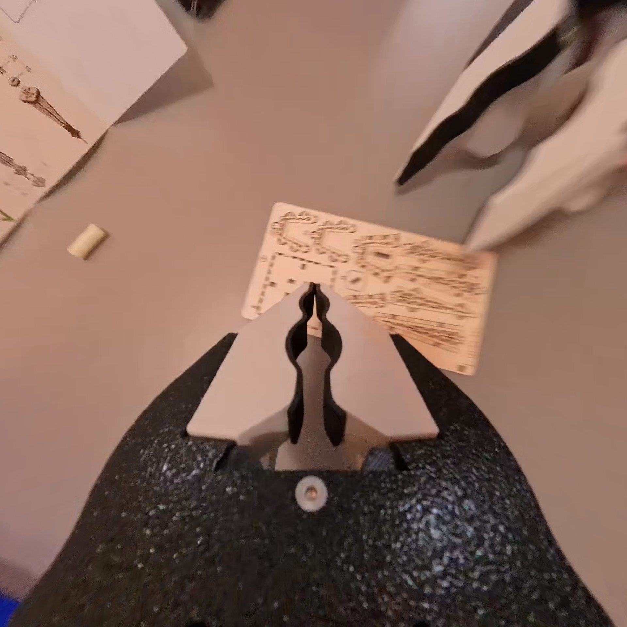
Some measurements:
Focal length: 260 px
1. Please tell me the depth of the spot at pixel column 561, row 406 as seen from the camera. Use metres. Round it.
approximately 0.18 m
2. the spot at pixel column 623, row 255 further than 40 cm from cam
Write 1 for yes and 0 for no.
0
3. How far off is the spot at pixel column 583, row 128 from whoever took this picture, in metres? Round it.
approximately 0.10 m
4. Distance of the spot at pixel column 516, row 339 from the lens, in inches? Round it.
approximately 7 in
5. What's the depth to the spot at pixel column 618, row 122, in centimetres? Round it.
approximately 10 cm
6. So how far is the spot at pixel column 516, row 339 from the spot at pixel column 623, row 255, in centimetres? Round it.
approximately 10 cm
